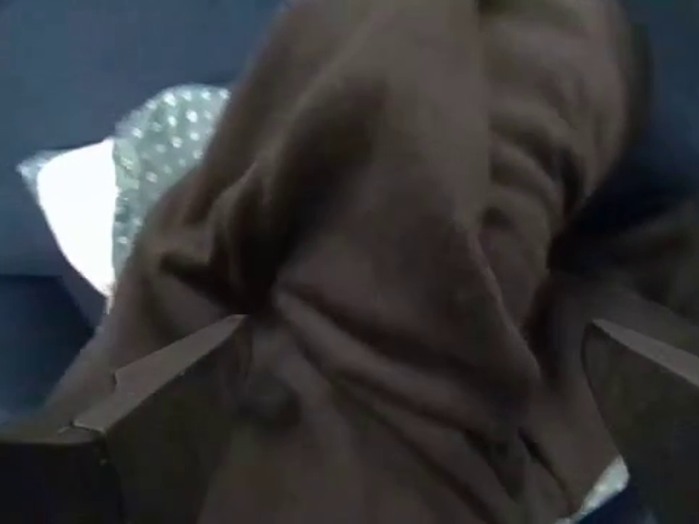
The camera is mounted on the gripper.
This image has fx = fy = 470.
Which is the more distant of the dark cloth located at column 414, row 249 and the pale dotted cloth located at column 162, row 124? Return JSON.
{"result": "pale dotted cloth"}
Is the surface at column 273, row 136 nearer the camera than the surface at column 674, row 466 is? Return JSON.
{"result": false}
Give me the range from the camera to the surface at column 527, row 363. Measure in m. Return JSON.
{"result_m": 0.093}
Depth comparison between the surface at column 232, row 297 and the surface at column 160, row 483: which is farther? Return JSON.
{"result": "surface at column 232, row 297"}
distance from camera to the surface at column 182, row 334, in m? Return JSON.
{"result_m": 0.113}
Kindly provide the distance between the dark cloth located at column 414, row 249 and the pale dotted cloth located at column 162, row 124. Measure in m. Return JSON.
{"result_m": 0.120}
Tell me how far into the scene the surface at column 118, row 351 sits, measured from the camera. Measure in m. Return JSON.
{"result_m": 0.111}
